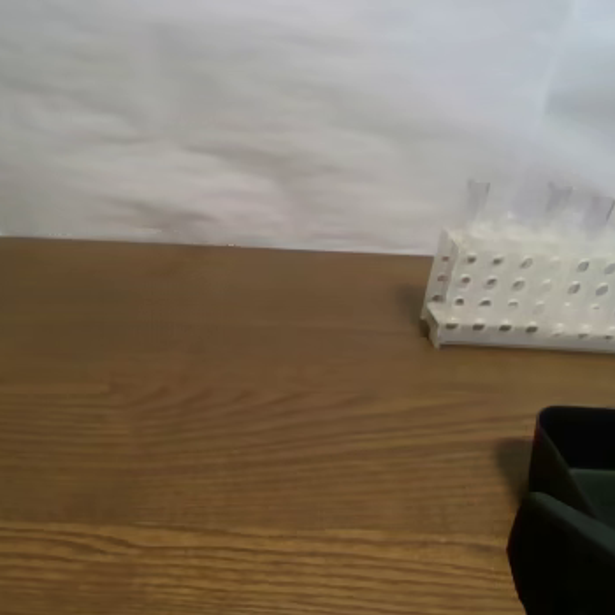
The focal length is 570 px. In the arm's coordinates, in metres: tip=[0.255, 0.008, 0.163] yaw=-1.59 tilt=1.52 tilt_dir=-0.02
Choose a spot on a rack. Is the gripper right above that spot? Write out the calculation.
Rack: at (552, 289)
Spot straight below the gripper: below the image
Offset right in the image ≈ 0.246 m
Offset up in the image ≈ 0.335 m
Image right, in the arm's axes = (cos(yaw), sin(yaw)) = (cos(-1.59), sin(-1.59)) = (-0.019, -1.000)
Image up, in the arm's axes = (-sin(yaw), cos(yaw)) = (1.000, -0.019)
Move = offset right * image right + offset up * image up = 0.246 * (-0.019, -1.000) + 0.335 * (1.000, -0.019) = (0.330, -0.252) m
Target = tip + move = (0.255, 0.008) + (0.330, -0.252) = (0.585, -0.244) m
Length of the move = sqrt(0.330^2 + (-0.252)^2) = 0.415 m
Lined up (within 0.02 m)? 0.415 >= 0.02, so no
